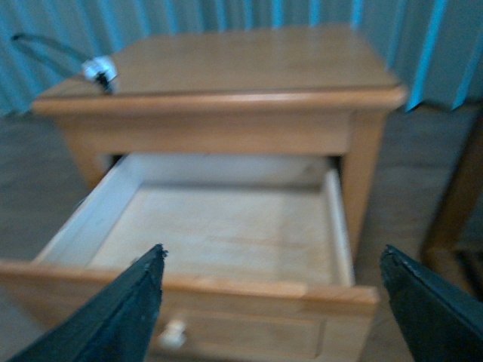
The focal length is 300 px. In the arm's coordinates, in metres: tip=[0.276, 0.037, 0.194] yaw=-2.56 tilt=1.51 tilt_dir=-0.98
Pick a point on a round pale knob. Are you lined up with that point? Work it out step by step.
Round pale knob: at (173, 333)
Spot straight below the gripper: below the image
Gap right in the image ≈ -0.100 m
Gap up in the image ≈ 0.091 m
Image right, in the arm's axes = (cos(yaw), sin(yaw)) = (cos(-2.56), sin(-2.56)) = (-0.836, -0.549)
Image up, in the arm's axes = (-sin(yaw), cos(yaw)) = (0.549, -0.836)
Move = gap right × image right + gap up × image up = -0.100 × (-0.836, -0.549) + 0.091 × (0.549, -0.836) = (0.134, -0.021) m
Target = tip + move = (0.276, 0.037) + (0.134, -0.021) = (0.410, 0.016) m
Distance to move = √(0.134² + (-0.021)²) = 0.136 m
Lined up (within 0.02 m)? 0.136 ≥ 0.02, so no
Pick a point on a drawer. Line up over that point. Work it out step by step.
Drawer: at (226, 226)
Spot straight below the gripper: below the image
Gap right in the image ≈ -0.059 m
Gap up in the image ≈ 0.274 m
Image right, in the arm's axes = (cos(yaw), sin(yaw)) = (cos(-2.56), sin(-2.56)) = (-0.836, -0.549)
Image up, in the arm's axes = (-sin(yaw), cos(yaw)) = (0.549, -0.836)
Move = gap right × image right + gap up × image up = -0.059 × (-0.836, -0.549) + 0.274 × (0.549, -0.836) = (0.200, -0.197) m
Target = tip + move = (0.276, 0.037) + (0.200, -0.197) = (0.476, -0.160) m
Distance to move = √(0.200² + (-0.197)²) = 0.281 m
Lined up already (within 0.02 m)? 0.281 ≥ 0.02, so no
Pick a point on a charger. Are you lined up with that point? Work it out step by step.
Charger: at (96, 70)
Spot straight below the gripper: below the image
Gap right in the image ≈ -0.209 m
Gap up in the image ≈ 0.355 m
Image right, in the arm's axes = (cos(yaw), sin(yaw)) = (cos(-2.56), sin(-2.56)) = (-0.836, -0.549)
Image up, in the arm's axes = (-sin(yaw), cos(yaw)) = (0.549, -0.836)
Move = gap right × image right + gap up × image up = -0.209 × (-0.836, -0.549) + 0.355 × (0.549, -0.836) = (0.370, -0.182) m
Target = tip + move = (0.276, 0.037) + (0.370, -0.182) = (0.646, -0.145) m
Distance to move = √(0.370² + (-0.182)²) = 0.412 m
Lined up (within 0.02 m)? 0.412 ≥ 0.02, so no
